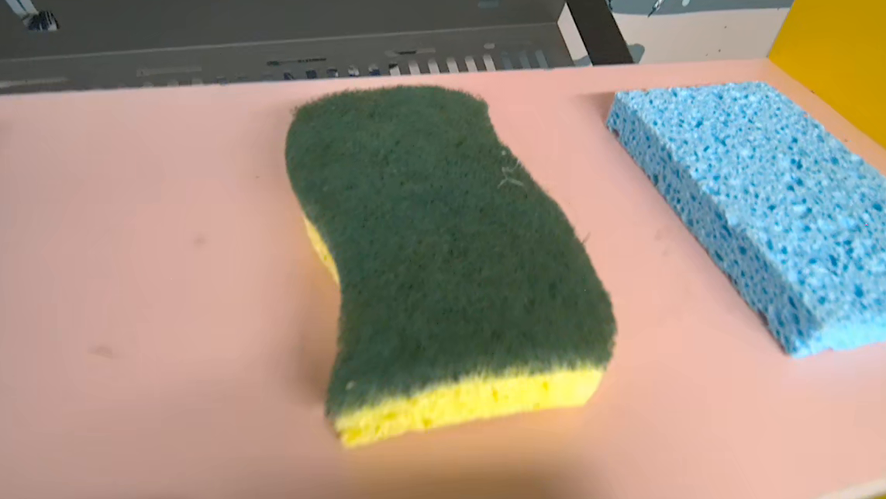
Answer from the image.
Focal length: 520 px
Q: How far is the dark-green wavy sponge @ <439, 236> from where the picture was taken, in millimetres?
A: Around 132 millimetres.
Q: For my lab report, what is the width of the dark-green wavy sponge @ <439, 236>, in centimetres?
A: Around 6.5 centimetres.
